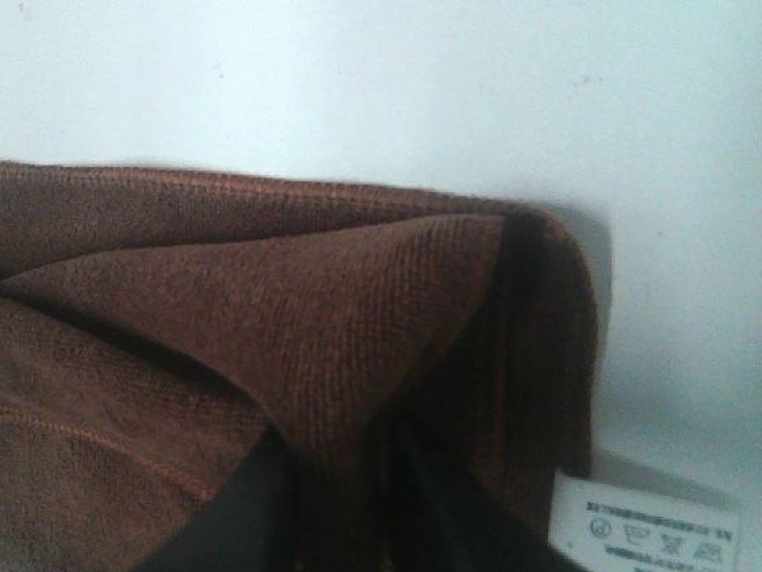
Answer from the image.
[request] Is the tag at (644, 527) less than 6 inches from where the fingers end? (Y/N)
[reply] Y
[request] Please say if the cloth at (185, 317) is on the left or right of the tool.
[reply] left
